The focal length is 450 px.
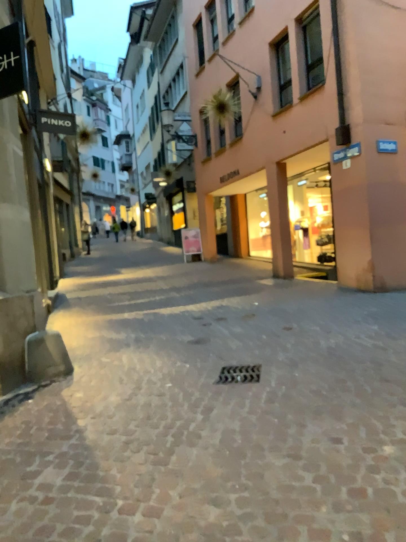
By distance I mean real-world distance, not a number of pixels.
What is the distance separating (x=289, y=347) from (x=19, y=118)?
11.3 ft

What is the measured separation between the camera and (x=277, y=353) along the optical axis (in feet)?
14.5

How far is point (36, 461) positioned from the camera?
8.65 feet

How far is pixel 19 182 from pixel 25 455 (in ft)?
8.63

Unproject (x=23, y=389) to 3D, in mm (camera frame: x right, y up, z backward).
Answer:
(-1482, -1030, -3762)

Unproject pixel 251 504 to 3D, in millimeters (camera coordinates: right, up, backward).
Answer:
(226, -1090, -2074)

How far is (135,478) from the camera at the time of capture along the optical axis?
2.38 m

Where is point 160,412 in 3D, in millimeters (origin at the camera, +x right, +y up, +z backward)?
(-290, -1033, -3178)

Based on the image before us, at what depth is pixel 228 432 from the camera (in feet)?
9.24

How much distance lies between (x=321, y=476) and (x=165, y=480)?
2.59ft

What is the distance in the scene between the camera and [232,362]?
4.27m

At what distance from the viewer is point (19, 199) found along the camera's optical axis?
14.2 feet

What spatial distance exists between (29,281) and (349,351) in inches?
122

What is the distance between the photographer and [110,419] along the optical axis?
10.3 feet

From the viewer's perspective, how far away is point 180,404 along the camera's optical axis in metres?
3.31

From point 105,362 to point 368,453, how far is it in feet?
8.95

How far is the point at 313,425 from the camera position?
279 centimetres
